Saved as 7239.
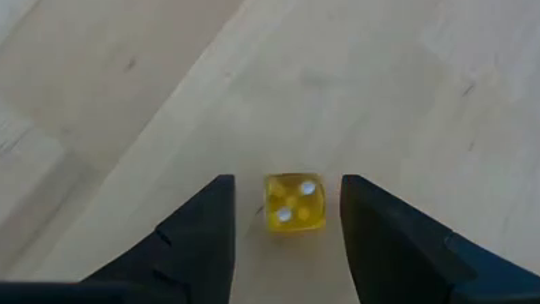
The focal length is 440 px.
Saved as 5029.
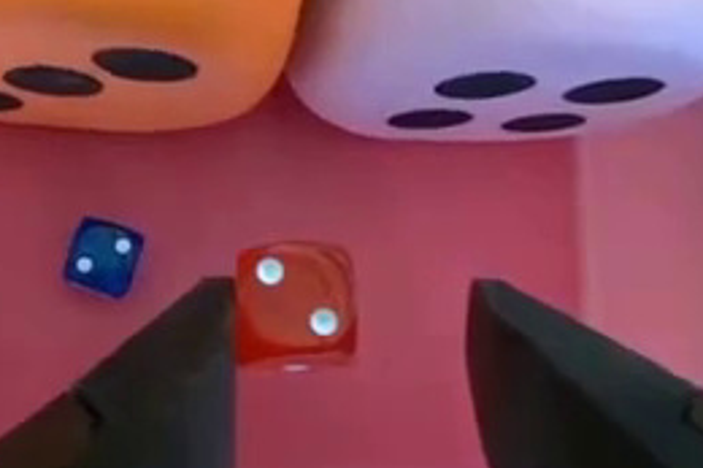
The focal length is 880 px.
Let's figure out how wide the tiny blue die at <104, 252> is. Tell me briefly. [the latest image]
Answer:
About 1.4 centimeters across.
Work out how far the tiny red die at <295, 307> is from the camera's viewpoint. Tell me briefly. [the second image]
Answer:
That's 10.3 centimeters.
